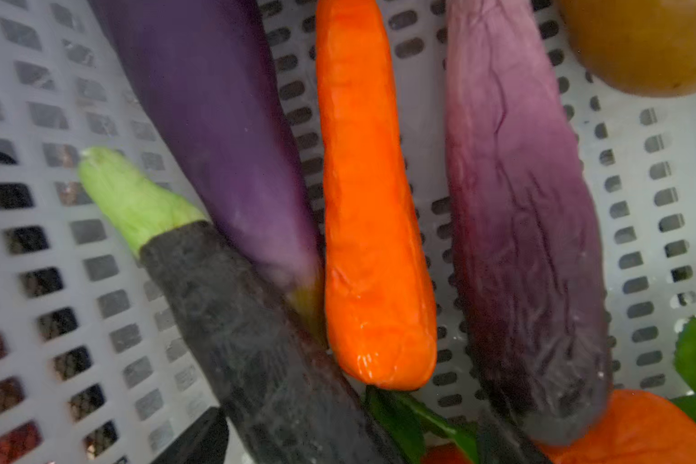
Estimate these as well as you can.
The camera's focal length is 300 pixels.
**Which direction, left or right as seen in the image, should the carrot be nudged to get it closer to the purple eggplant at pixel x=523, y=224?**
Right.

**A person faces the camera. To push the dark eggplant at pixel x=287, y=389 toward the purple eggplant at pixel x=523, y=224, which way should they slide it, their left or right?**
Left.

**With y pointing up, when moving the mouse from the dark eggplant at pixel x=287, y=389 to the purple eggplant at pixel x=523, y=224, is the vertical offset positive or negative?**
Positive.

